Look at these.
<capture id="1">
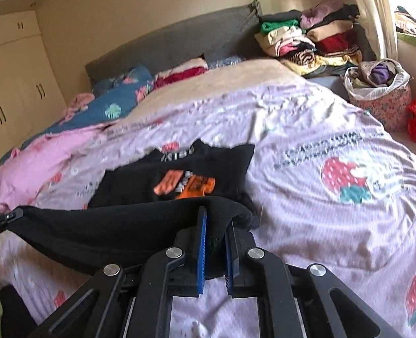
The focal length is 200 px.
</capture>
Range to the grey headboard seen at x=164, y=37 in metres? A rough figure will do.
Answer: approx. 1.8m
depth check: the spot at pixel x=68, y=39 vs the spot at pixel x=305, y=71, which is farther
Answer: the spot at pixel x=68, y=39
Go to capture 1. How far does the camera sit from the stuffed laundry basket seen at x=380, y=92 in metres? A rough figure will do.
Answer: approx. 0.9m
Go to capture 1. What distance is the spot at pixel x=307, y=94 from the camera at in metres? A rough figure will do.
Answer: approx. 0.6m
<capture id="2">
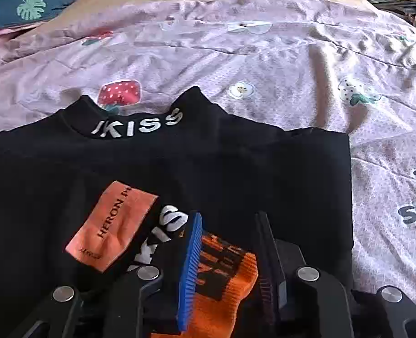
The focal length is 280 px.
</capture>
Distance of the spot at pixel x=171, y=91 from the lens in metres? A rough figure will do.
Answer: approx. 0.3m
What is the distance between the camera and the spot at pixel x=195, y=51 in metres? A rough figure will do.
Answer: approx. 0.4m
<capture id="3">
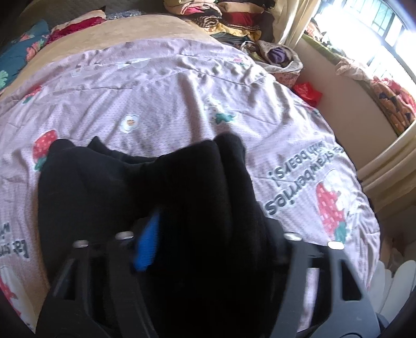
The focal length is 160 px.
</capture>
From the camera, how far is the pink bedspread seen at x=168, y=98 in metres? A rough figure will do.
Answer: approx. 0.2m
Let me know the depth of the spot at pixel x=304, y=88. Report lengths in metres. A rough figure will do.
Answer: approx. 1.1m
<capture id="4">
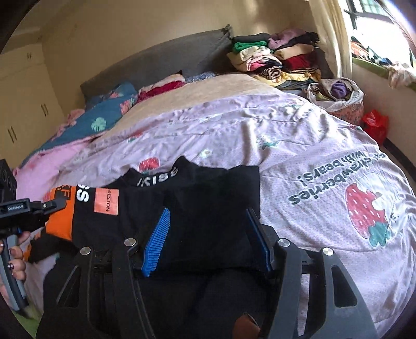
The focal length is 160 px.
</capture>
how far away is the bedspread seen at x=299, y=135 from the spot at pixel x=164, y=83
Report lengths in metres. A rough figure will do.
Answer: approx. 1.6m
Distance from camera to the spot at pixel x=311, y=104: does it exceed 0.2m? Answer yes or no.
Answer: yes
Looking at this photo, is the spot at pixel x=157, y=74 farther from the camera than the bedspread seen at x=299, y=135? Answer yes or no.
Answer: yes
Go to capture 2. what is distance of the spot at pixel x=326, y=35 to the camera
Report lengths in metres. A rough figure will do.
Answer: approx. 0.4m
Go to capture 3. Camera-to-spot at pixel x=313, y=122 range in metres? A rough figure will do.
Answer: approx. 0.3m
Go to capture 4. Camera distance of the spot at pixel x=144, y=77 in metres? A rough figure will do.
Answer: approx. 1.6m
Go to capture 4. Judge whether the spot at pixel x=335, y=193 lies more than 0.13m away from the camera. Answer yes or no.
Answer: yes
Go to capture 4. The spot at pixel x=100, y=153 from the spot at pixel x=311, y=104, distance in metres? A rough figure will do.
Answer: approx. 0.8m
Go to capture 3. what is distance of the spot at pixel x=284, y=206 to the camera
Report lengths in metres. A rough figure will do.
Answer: approx. 0.2m
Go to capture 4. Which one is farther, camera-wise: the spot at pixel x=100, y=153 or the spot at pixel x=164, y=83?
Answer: the spot at pixel x=164, y=83
